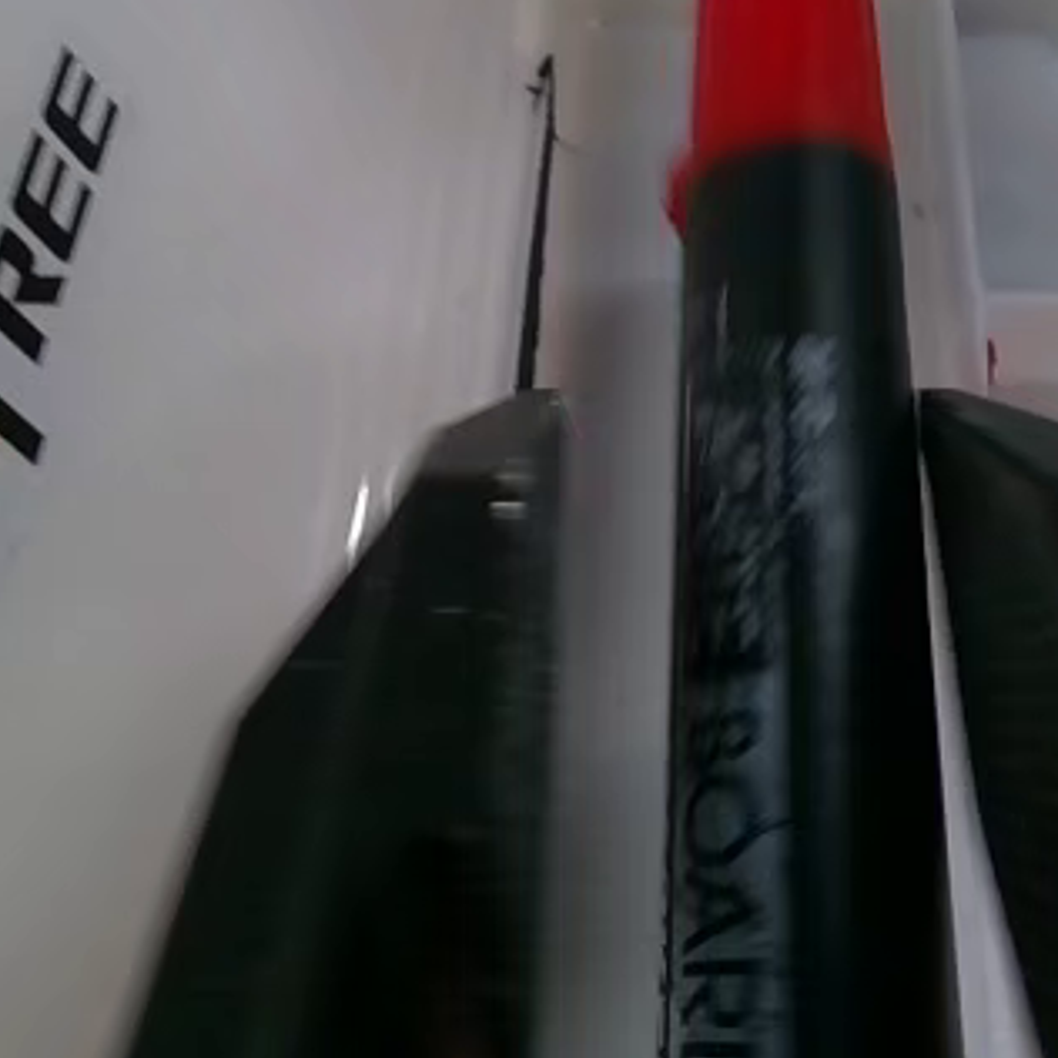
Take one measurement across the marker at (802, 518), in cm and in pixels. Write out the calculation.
True size ≈ 1.7 cm
Opposite edges: (681, 518), (919, 518)
Size in pixels = 919 − 681 = 238 px
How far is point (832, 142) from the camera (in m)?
0.11
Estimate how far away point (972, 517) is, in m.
0.09
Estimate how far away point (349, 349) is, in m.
0.12
